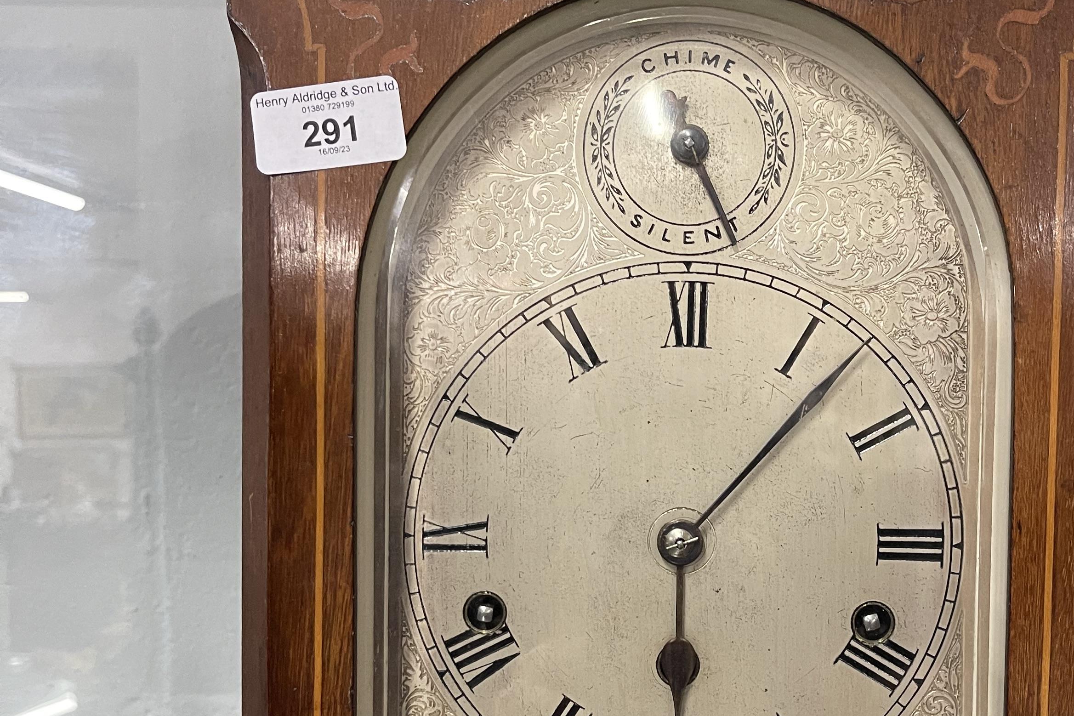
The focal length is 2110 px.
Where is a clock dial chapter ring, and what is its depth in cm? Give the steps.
Location: (616, 538)
Opposite edges: (449, 388), (921, 688)
Size in pixels = sqrt((921 - 449)**2 + (688 - 388)**2) = 559 px
Real size ~ 15.1 cm
Depth = focal length * real size / size in pixels = 2110 * 15.1 / 559 = 57.0 cm
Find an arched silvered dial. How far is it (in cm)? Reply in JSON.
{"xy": [684, 453], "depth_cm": 56.7}
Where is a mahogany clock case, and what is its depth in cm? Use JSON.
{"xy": [1038, 93], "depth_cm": 55.3}
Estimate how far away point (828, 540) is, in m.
0.568
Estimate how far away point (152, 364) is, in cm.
74.5
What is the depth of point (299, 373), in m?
0.556
